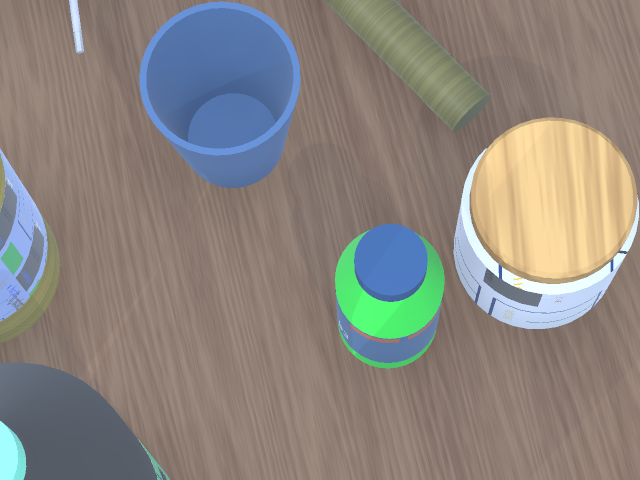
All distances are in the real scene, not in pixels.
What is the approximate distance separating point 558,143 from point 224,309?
18.8cm

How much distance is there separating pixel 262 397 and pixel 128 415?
0.063m

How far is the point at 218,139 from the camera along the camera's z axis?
96.1 cm

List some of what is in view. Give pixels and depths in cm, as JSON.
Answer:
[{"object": "bottle", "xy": [388, 295], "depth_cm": 81.8}]

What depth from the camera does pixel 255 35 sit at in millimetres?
898

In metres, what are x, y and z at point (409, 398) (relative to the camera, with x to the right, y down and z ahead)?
(0.041, 0.073, 0.934)

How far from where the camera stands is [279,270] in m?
0.949

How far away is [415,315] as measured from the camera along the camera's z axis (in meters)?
0.847

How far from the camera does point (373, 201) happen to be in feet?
3.137

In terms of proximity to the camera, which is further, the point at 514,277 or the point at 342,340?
the point at 342,340

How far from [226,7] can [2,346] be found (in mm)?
196

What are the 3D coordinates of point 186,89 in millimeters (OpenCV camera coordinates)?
(-62, -70, 937)

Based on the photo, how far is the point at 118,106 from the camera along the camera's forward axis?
97.0cm

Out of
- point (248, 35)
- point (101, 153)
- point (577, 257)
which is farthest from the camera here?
point (101, 153)

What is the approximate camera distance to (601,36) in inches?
38.31

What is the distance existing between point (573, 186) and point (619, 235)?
2.8 cm

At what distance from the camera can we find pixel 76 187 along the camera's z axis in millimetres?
961

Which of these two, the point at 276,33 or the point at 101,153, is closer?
the point at 276,33
